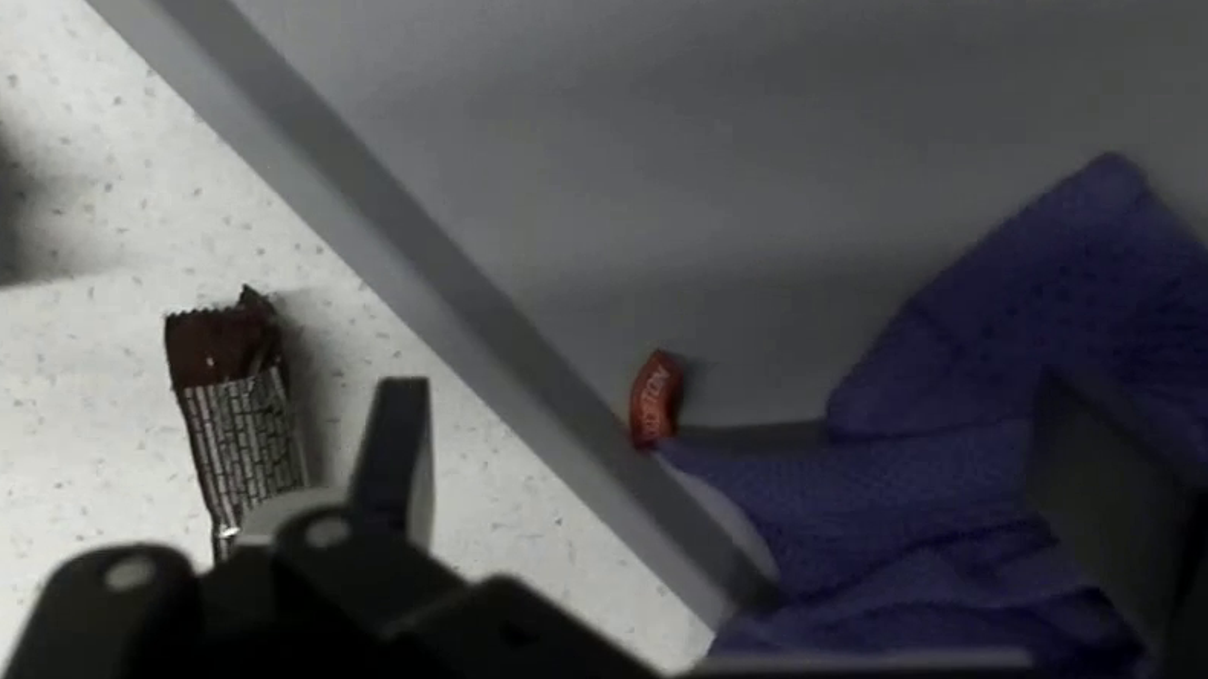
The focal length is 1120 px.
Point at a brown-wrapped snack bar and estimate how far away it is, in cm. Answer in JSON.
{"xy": [224, 343], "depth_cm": 28.0}
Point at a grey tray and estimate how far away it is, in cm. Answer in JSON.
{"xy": [652, 29], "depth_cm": 26.9}
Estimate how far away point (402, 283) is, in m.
0.282
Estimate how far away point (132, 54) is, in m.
0.272
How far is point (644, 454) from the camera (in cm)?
32.2
